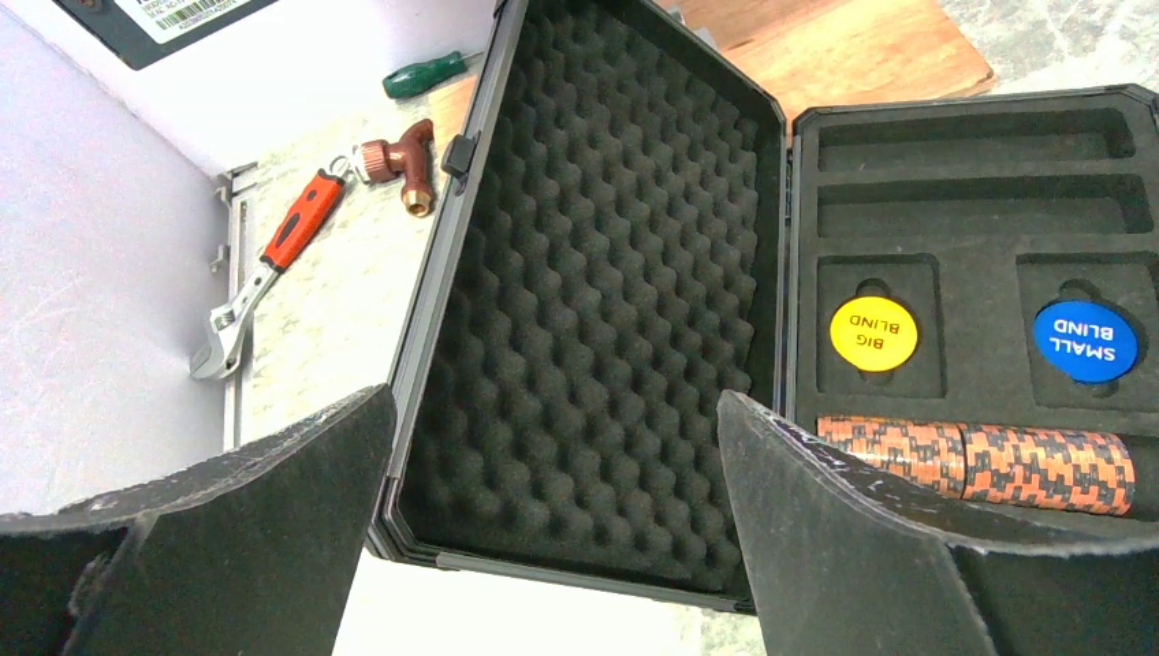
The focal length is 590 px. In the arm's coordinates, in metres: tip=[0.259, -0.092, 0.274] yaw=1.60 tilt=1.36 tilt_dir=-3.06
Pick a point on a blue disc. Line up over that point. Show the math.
Blue disc: pixel (1084, 339)
Spot straight below the gripper: (643, 507)
Offset right in the image ≈ 0.240 m
Offset up in the image ≈ 0.090 m
Image right, in the arm's axes = (cos(yaw), sin(yaw)) = (cos(1.60), sin(1.60)) = (-0.029, 1.000)
Image up, in the arm's axes = (-sin(yaw), cos(yaw)) = (-1.000, -0.029)
Move = offset right · image right + offset up · image up = 0.240 · (-0.029, 1.000) + 0.090 · (-1.000, -0.029) = (-0.097, 0.237) m
Goal = tip + move = (0.259, -0.092) + (-0.097, 0.237) = (0.162, 0.145) m
Length of the move = √((-0.097)² + 0.237²) = 0.256 m
Lined up already (within 0.02 m)? 0.256 ≥ 0.02, so no
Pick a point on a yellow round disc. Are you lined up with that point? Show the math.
Yellow round disc: pixel (874, 334)
Spot straight below the gripper: (643, 507)
Offset right in the image ≈ 0.135 m
Offset up in the image ≈ 0.107 m
Image right, in the arm's axes = (cos(yaw), sin(yaw)) = (cos(1.60), sin(1.60)) = (-0.029, 1.000)
Image up, in the arm's axes = (-sin(yaw), cos(yaw)) = (-1.000, -0.029)
Move = offset right · image right + offset up · image up = 0.135 · (-0.029, 1.000) + 0.107 · (-1.000, -0.029) = (-0.111, 0.132) m
Goal = tip + move = (0.259, -0.092) + (-0.111, 0.132) = (0.148, 0.040) m
Length of the move = √((-0.111)² + 0.132²) = 0.172 m
Lined up (within 0.02 m)? 0.172 ≥ 0.02, so no
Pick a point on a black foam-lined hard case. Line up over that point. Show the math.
Black foam-lined hard case: pixel (602, 272)
Spot straight below the gripper: (643, 507)
Offset right in the image ≈ -0.011 m
Offset up in the image ≈ 0.109 m
Image right, in the arm's axes = (cos(yaw), sin(yaw)) = (cos(1.60), sin(1.60)) = (-0.029, 1.000)
Image up, in the arm's axes = (-sin(yaw), cos(yaw)) = (-1.000, -0.029)
Move = offset right · image right + offset up · image up = -0.011 · (-0.029, 1.000) + 0.109 · (-1.000, -0.029) = (-0.109, -0.014) m
Goal = tip + move = (0.259, -0.092) + (-0.109, -0.014) = (0.150, -0.106) m
Length of the move = √((-0.109)² + (-0.014)²) = 0.110 m
Lined up already (within 0.02 m)? 0.110 ≥ 0.02, so no
